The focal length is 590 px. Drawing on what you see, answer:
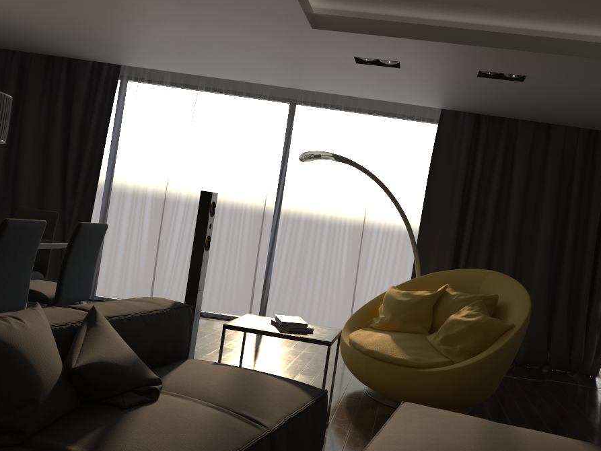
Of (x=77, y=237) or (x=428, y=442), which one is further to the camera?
(x=77, y=237)

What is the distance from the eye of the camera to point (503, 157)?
5.89 metres

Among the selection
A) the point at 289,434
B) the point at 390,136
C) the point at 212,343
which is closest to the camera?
the point at 289,434

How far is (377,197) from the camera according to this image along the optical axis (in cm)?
643

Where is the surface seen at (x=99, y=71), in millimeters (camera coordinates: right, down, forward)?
(-2140, -1652, 6554)

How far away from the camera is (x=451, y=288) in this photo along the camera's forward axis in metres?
4.62

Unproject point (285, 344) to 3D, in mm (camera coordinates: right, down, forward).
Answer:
(-144, 1128, 5672)

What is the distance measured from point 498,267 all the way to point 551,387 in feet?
4.25

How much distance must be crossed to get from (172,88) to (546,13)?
424 cm

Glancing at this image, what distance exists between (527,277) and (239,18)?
12.6 ft

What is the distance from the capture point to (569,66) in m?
3.95

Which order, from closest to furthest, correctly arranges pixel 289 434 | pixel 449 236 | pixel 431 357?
pixel 289 434 → pixel 431 357 → pixel 449 236

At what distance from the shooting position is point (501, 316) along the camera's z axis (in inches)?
165

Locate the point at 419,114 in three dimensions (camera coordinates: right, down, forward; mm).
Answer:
(1296, -1212, 6338)

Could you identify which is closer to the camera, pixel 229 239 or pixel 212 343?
pixel 212 343

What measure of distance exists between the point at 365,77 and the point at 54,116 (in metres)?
3.47

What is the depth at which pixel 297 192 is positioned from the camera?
21.4ft

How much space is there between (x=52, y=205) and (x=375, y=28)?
13.9 feet

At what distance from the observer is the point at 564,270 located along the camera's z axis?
582 centimetres

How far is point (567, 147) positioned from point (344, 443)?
13.7 feet

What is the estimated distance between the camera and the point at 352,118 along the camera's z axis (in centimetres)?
644

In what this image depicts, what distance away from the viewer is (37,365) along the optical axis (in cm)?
191
